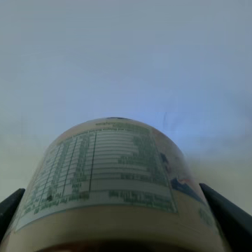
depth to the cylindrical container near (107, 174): 7 cm.
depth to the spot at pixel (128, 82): 17 cm.
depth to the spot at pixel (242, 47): 15 cm.
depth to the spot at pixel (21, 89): 17 cm.
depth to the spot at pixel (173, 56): 15 cm.
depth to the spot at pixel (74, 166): 7 cm.
